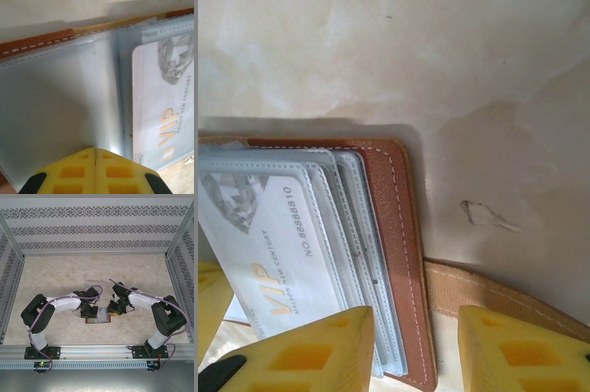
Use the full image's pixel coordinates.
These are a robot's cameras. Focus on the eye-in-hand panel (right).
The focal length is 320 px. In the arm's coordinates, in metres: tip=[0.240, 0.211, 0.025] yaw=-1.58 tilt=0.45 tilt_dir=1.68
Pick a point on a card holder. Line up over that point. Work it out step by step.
Card holder: at (393, 229)
Spot straight below the gripper: (435, 288)
Gap right in the image ≈ -0.012 m
Gap up in the image ≈ 0.022 m
Image right, in the arm's axes = (cos(yaw), sin(yaw)) = (cos(-1.58), sin(-1.58)) = (-0.009, -1.000)
Image up, in the arm's axes = (-sin(yaw), cos(yaw)) = (1.000, -0.009)
Move = gap right · image right + gap up · image up = -0.012 · (-0.009, -1.000) + 0.022 · (1.000, -0.009) = (0.022, 0.012) m
Target = tip + move = (0.240, 0.211) + (0.022, 0.012) = (0.262, 0.223) m
Distance to move = √(0.022² + 0.012²) = 0.025 m
Lined up before the move (within 0.02 m)? 0.025 ≥ 0.02, so no
